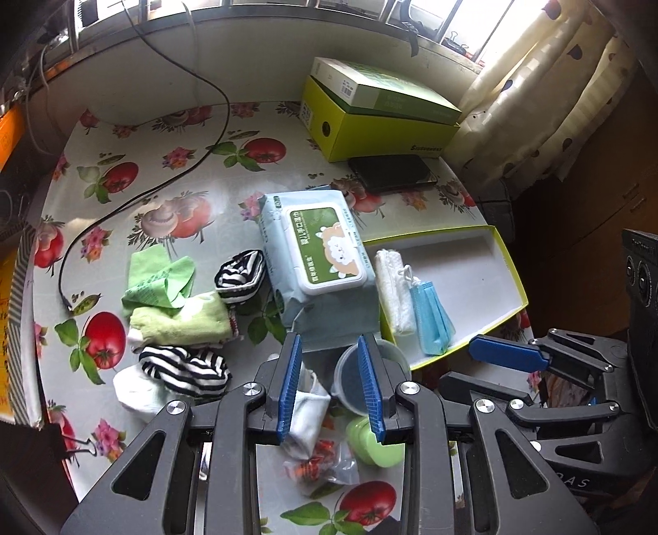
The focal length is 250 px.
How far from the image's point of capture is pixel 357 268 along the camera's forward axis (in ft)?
0.763

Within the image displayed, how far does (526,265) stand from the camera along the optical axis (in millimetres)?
814

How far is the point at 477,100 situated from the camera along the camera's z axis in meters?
0.390

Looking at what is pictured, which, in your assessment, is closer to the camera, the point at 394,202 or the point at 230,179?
the point at 230,179

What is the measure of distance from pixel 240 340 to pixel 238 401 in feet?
0.607

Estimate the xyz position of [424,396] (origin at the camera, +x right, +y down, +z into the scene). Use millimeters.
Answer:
(33, 40, 74)

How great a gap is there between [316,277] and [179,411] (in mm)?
166

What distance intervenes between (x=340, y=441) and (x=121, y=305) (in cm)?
28.4

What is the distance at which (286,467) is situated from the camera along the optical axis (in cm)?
19.9

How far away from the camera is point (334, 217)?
0.828 feet

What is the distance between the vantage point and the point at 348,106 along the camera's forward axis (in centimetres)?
28.7

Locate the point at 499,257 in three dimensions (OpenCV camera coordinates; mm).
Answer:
(305, -33, 374)

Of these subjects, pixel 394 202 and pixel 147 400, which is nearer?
pixel 147 400

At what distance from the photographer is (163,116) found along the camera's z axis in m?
0.336

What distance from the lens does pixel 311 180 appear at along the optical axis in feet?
1.162

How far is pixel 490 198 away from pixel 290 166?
68.2cm

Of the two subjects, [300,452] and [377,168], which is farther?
[377,168]

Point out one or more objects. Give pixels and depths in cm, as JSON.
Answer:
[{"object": "tray", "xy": [485, 264], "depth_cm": 37.2}, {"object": "white sock", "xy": [306, 412], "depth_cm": 19.2}, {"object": "tabletop", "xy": [173, 198], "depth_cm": 28.8}, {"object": "white cloth", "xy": [395, 288], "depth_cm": 27.3}, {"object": "striped sock", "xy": [185, 371], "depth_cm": 17.8}, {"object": "wipes pack", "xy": [321, 264], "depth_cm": 22.5}]
